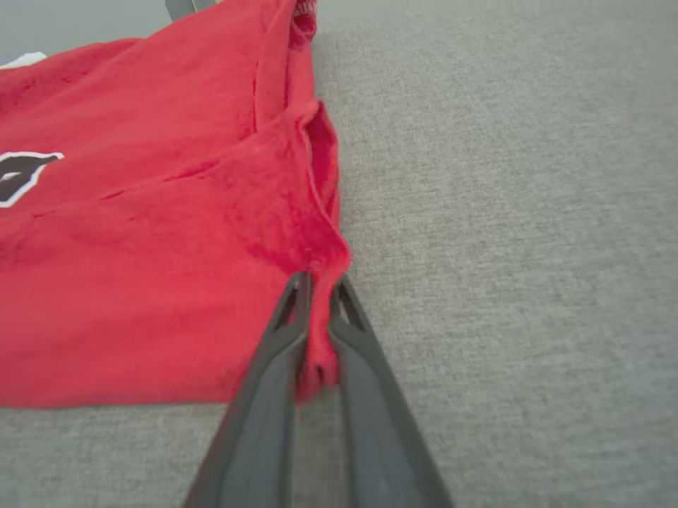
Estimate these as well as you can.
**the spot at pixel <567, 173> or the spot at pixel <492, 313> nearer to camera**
spot at pixel <492, 313>

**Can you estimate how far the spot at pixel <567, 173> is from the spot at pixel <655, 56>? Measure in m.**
0.116

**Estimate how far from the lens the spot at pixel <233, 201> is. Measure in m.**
0.124

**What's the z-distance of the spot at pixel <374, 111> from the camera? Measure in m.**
0.165

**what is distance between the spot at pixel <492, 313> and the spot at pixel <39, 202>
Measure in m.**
0.180

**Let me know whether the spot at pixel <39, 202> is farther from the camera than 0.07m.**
yes

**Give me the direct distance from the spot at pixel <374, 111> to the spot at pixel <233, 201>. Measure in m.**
0.083

